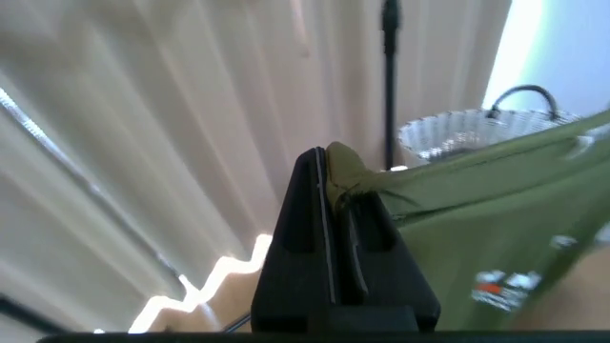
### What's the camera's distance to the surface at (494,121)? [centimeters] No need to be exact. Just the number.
82

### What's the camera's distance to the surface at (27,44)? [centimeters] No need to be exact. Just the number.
54

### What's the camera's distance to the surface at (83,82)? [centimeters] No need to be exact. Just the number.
61

